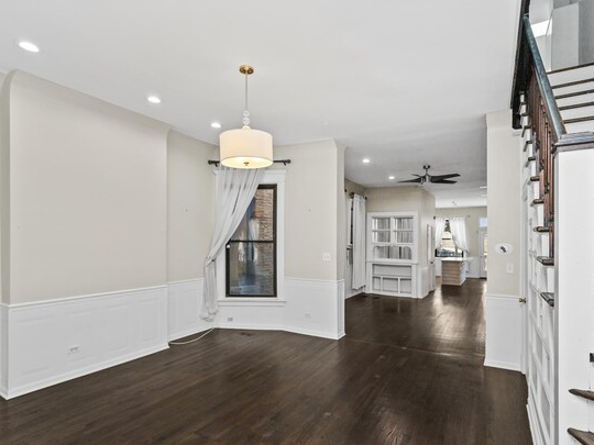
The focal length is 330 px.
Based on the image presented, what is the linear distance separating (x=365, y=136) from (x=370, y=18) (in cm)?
251

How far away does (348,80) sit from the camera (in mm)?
3088

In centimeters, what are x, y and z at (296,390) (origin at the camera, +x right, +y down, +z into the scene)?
(0, 162, 313)

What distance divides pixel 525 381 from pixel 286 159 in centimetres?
411

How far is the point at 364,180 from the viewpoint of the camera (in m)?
8.03

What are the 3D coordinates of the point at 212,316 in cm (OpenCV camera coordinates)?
(-131, 148, 517)

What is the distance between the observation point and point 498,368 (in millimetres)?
3541

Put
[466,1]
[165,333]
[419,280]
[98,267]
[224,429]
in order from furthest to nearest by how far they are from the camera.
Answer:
1. [419,280]
2. [165,333]
3. [98,267]
4. [224,429]
5. [466,1]

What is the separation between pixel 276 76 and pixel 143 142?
2086 mm

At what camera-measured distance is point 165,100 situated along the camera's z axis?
367cm

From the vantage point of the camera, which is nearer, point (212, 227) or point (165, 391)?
point (165, 391)

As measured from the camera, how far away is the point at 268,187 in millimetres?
5347

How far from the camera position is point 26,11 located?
7.56 ft

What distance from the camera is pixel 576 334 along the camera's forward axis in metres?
1.43

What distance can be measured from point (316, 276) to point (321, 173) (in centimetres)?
156

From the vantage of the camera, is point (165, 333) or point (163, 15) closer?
point (163, 15)

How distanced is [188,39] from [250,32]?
48 centimetres

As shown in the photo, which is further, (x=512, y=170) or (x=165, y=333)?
(x=165, y=333)

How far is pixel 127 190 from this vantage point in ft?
13.1

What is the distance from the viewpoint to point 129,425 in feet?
8.47

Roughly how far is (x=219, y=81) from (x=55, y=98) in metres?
1.68

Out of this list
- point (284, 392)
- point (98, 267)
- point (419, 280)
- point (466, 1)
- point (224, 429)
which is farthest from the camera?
point (419, 280)

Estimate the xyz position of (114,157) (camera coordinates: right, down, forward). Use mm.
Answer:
(-2087, -744, 3881)
